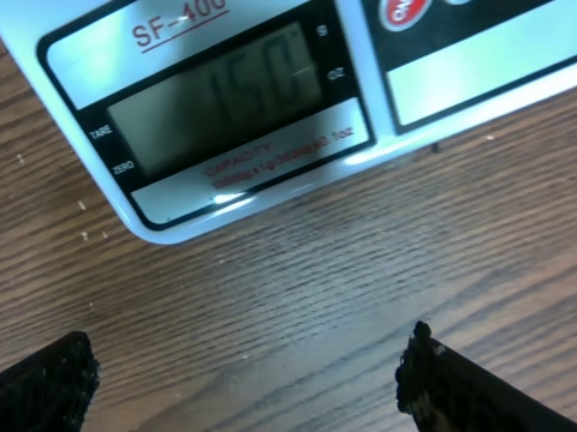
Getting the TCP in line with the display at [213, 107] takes zero inches left and two inches up.
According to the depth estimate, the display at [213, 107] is four inches from the camera.
